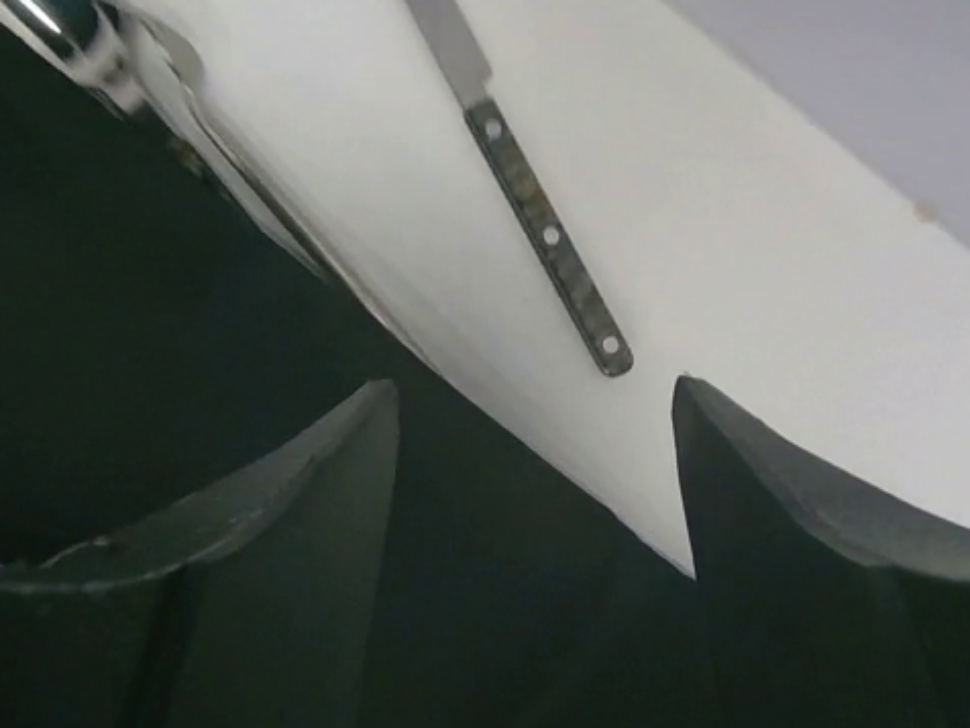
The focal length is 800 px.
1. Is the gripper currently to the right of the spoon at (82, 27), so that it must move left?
Yes
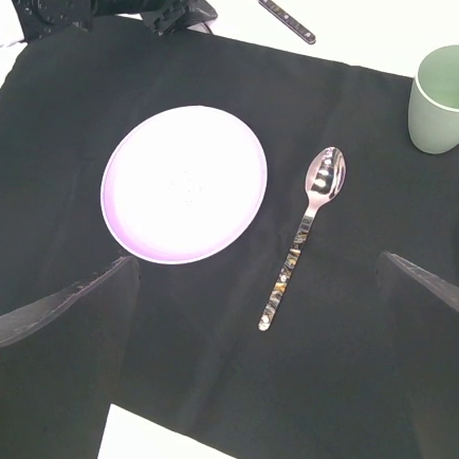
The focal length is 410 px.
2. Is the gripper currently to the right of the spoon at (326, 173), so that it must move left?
No
